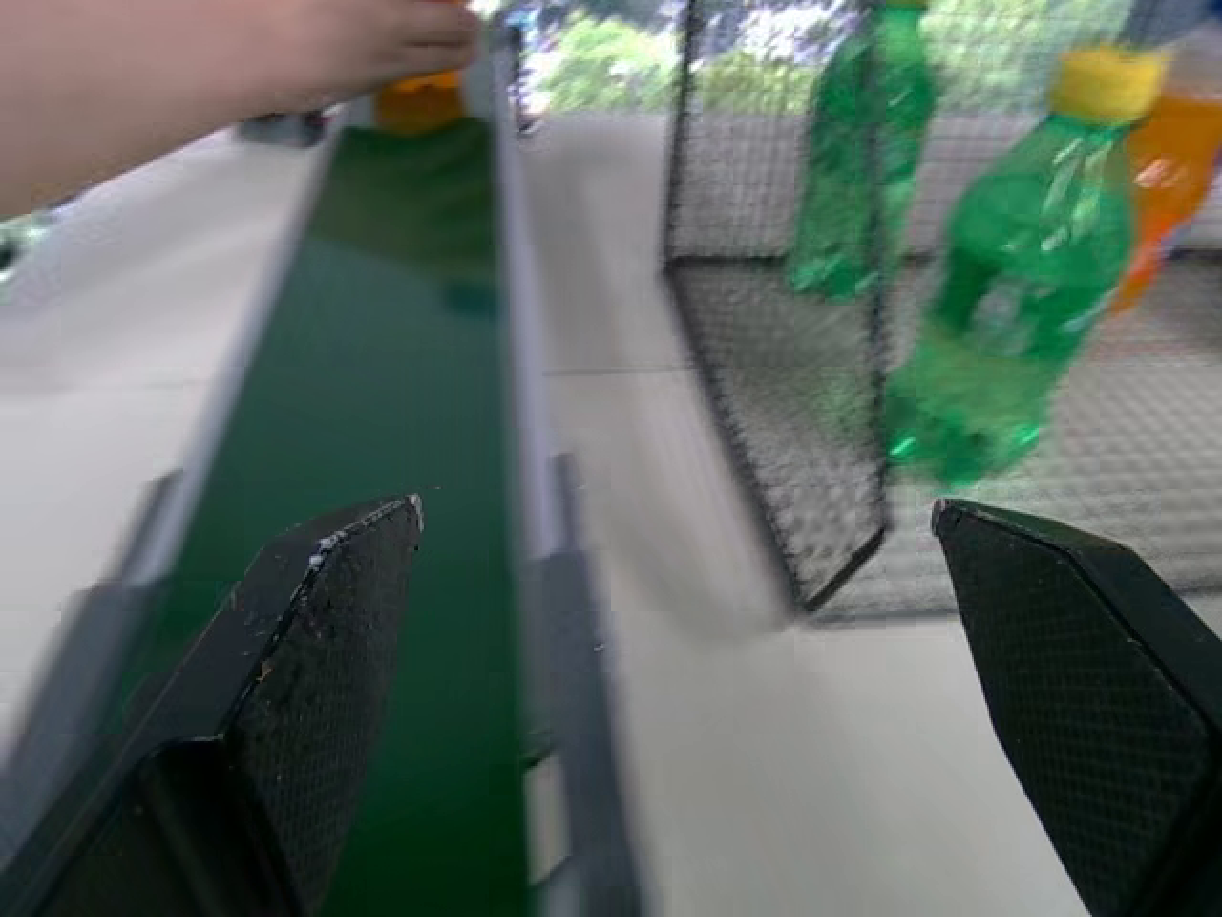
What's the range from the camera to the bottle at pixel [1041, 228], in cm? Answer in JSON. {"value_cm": 23.8}
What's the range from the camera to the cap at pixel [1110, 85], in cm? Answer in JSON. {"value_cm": 21.8}
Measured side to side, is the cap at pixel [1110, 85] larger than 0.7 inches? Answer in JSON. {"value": true}
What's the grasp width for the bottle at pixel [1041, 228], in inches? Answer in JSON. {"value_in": 2.2}
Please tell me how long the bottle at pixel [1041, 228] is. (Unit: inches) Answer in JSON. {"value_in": 6.1}
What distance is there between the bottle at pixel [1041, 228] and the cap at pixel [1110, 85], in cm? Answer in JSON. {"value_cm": 4.2}
